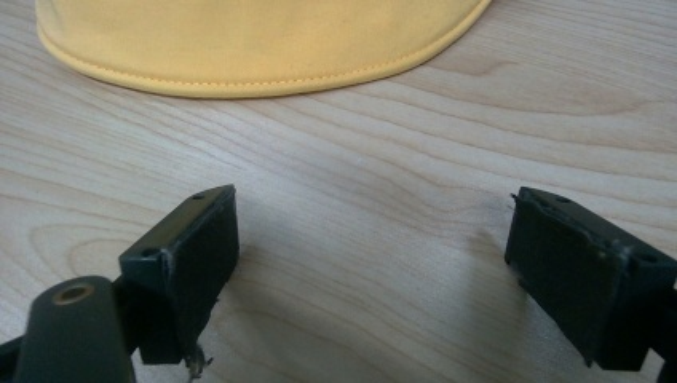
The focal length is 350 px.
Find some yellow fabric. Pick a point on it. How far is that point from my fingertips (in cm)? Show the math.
Where the fingertips would meet: pixel (365, 211), depth ≈ 11.2 cm
Yellow fabric: pixel (190, 48), depth ≈ 12.6 cm
Forward = object depth - fingertip depth = 12.6 - 11.2 = 1.4 cm
Right of the fingertips ≈ -6.2 cm
Down from the fingertips ≈ -5.8 cm
Total distance = √(forward² + right² + down²) = √(1.4² + (-6.2)² + (-5.8)²) = 8.6 cm
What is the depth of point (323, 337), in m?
0.092
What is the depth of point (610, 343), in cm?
6.2
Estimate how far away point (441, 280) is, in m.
0.099
